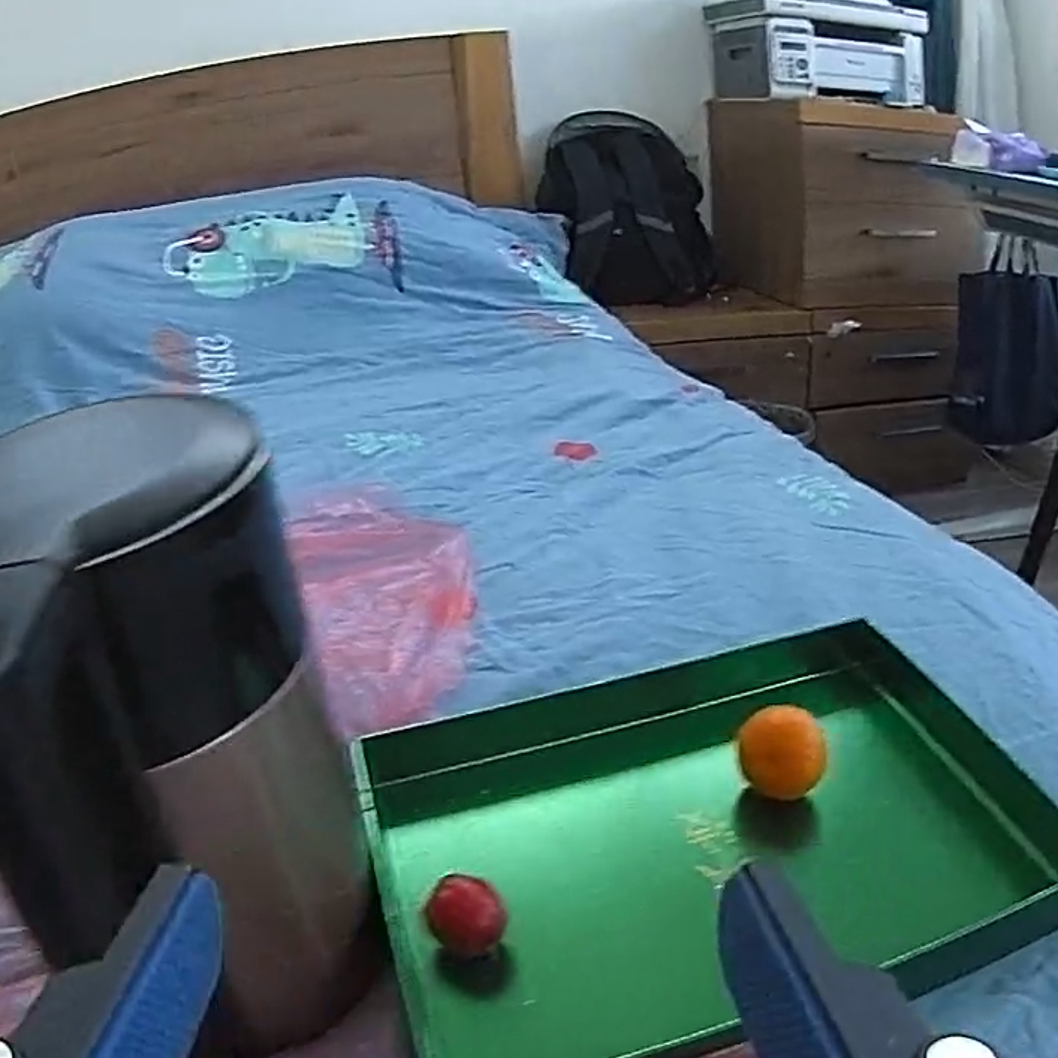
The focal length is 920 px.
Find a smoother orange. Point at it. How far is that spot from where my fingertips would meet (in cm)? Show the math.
Where the fingertips would meet: at (476, 890), depth ~ 12.9 cm
Smoother orange: at (781, 750), depth ~ 41.0 cm
Forward = object depth - fingertip depth = 41.0 - 12.9 = 28.1 cm
Right of the fingertips ~ 14.5 cm
Down from the fingertips ~ 1.7 cm
Straight-line distance = sqrt(forward**2 + right**2 + down**2) = sqrt(28.1**2 + 14.5**2 + 1.7**2) = 31.7 cm
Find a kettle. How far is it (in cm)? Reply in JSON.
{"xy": [117, 689], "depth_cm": 24.6}
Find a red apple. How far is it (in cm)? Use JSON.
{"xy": [466, 918], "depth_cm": 36.2}
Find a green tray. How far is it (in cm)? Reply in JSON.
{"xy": [608, 810], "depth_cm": 44.0}
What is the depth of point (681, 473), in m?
0.792
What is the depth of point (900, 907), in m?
0.360
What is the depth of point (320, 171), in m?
1.640
